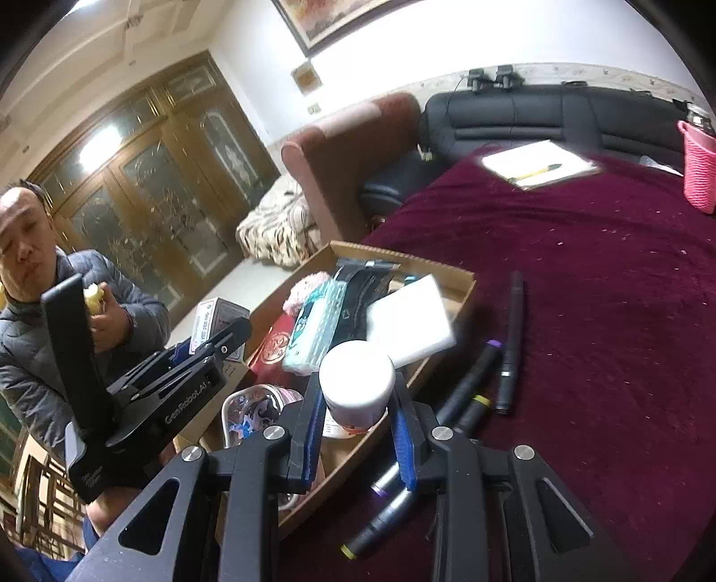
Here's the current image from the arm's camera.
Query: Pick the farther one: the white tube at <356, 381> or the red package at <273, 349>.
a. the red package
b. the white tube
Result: a.
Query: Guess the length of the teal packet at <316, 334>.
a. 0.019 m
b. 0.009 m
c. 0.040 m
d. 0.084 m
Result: d.
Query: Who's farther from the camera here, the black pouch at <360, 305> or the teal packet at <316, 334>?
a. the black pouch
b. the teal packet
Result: a.
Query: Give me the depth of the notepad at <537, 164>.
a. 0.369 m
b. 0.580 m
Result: a.
